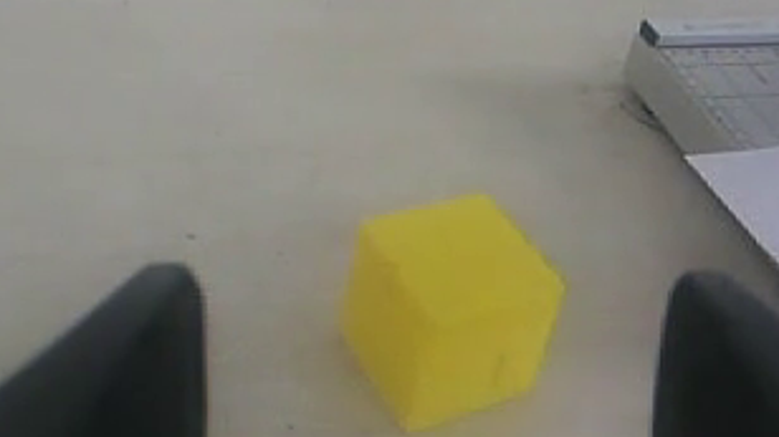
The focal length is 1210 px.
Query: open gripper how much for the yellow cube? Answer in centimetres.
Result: That'd be about 9 centimetres.
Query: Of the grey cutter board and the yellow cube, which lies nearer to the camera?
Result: That's the yellow cube.
